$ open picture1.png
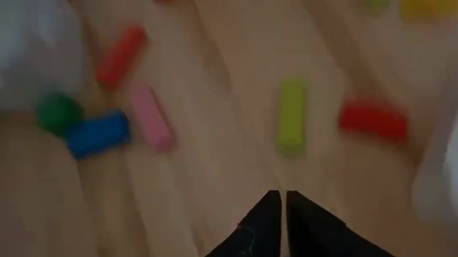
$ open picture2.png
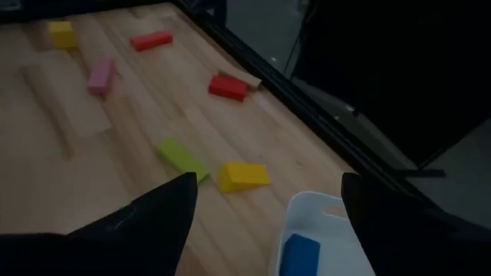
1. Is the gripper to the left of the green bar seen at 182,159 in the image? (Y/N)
N
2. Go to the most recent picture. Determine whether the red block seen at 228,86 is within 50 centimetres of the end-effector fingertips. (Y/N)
Y
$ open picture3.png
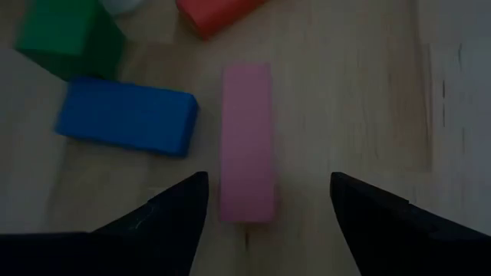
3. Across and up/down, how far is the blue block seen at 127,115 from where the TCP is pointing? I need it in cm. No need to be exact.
Translate 7 centimetres left and 3 centimetres up.
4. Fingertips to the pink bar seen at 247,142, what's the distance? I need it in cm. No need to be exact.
It measures 2 centimetres.
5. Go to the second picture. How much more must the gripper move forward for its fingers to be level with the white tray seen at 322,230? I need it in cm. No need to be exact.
13 centimetres from the fingertips.
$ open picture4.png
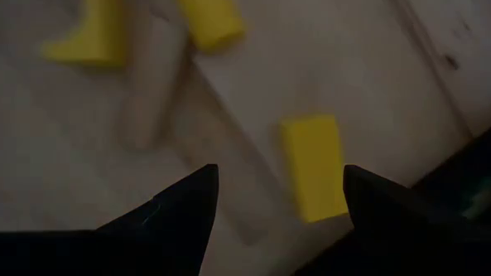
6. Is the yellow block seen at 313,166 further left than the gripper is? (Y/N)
N
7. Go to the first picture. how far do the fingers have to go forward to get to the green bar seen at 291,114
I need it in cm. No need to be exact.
Looks like 16 centimetres.
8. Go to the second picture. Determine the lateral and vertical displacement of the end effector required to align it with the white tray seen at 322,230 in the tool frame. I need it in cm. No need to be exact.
7 centimetres right and 14 centimetres down, roughly.
